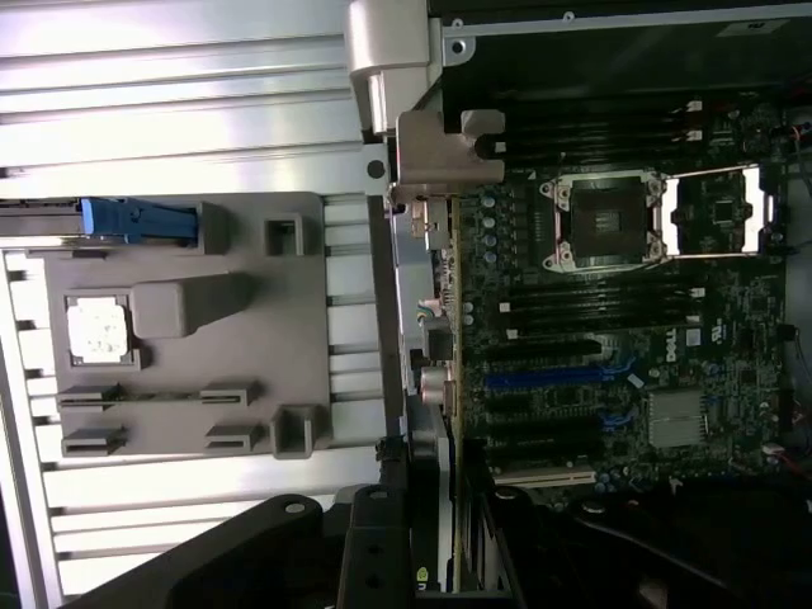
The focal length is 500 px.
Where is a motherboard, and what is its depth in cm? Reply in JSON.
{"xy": [613, 291], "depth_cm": 38.3}
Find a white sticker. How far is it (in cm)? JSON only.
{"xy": [694, 333], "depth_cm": 39.1}
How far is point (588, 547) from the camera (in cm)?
9.8
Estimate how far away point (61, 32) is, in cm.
37.3
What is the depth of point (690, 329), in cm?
39.0
